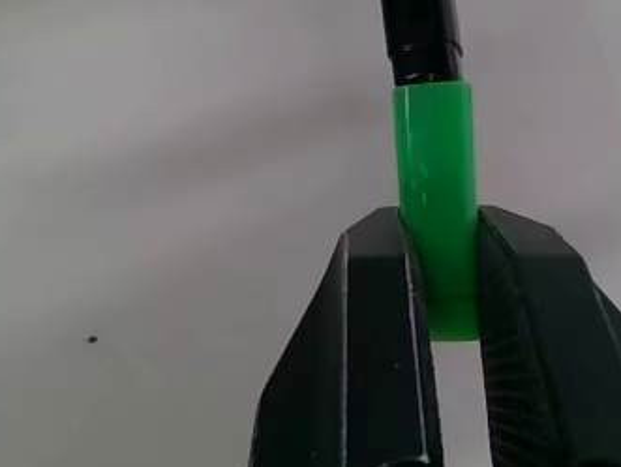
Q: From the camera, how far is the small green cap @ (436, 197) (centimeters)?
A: approx. 9.5 cm
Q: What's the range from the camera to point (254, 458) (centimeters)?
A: approx. 6.4 cm
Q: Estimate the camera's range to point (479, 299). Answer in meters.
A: approx. 0.092 m
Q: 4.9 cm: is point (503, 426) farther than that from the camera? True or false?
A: true
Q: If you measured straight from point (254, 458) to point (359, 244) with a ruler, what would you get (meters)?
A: approx. 0.028 m
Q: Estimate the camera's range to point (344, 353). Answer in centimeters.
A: approx. 6.8 cm
